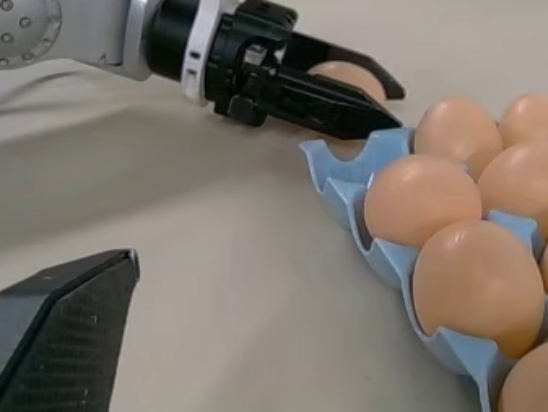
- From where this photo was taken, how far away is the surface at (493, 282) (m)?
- Around 0.191 m.
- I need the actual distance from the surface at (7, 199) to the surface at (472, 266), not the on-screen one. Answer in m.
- Around 0.213 m.
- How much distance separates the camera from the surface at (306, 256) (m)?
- Around 0.269 m.
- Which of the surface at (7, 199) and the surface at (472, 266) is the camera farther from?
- The surface at (7, 199).
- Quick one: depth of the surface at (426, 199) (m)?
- Around 0.226 m.
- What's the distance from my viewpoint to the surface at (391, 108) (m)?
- Around 0.411 m.
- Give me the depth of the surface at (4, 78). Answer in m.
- Around 0.419 m.
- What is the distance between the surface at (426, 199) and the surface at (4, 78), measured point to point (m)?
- Around 0.305 m.
